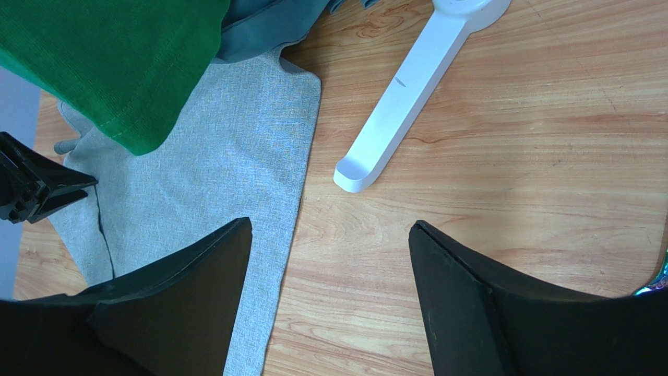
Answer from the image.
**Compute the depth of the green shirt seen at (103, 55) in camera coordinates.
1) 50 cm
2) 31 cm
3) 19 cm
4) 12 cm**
4

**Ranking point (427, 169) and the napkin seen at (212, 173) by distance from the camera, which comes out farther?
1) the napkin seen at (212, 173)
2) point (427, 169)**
1

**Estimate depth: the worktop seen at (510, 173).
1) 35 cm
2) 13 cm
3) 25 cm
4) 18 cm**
3

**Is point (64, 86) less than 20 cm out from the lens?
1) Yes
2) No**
1

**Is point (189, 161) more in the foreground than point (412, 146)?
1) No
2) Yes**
1

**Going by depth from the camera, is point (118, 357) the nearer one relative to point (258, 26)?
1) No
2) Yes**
2

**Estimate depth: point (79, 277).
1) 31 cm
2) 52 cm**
2

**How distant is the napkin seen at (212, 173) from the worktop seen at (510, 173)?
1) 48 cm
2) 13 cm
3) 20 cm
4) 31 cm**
4

